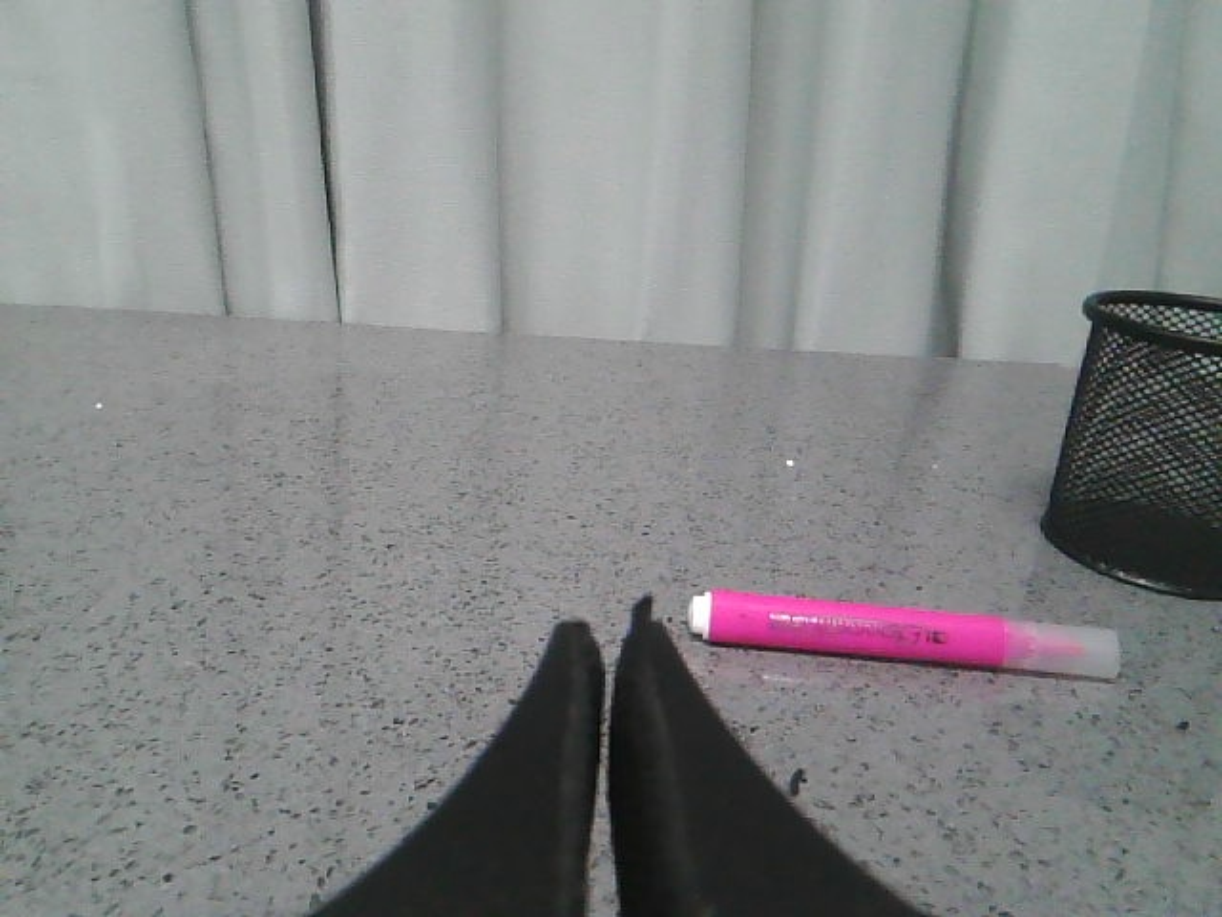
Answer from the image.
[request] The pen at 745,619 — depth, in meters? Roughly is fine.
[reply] 0.30 m
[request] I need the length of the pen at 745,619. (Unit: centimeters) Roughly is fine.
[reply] 13 cm
